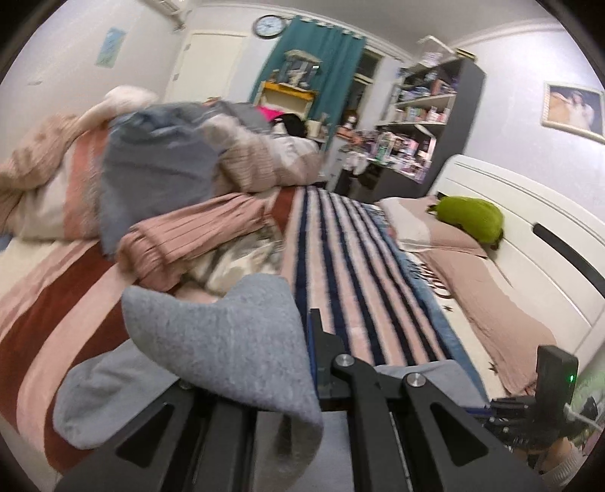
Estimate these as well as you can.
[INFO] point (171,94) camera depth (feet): 7.4
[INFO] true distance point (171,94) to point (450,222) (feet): 11.4
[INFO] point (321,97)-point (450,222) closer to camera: point (450,222)
